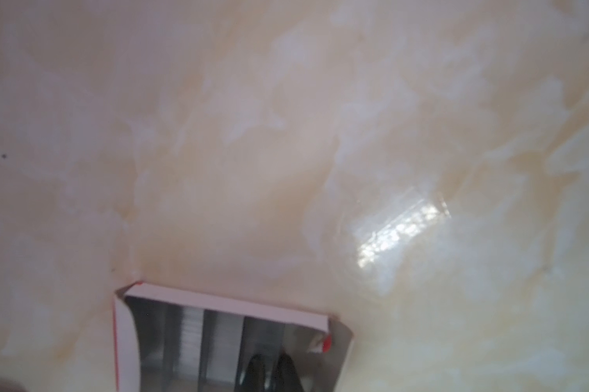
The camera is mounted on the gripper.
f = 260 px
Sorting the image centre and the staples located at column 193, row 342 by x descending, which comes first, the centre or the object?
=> the centre
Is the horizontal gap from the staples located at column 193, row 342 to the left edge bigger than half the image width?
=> no
